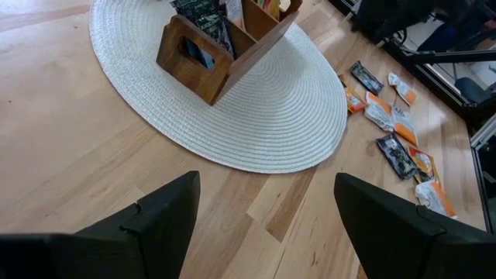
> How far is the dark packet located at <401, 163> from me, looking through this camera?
399 millimetres.
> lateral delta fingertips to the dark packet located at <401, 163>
Right 232 millimetres.
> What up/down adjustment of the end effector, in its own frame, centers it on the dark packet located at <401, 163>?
Down 112 millimetres.
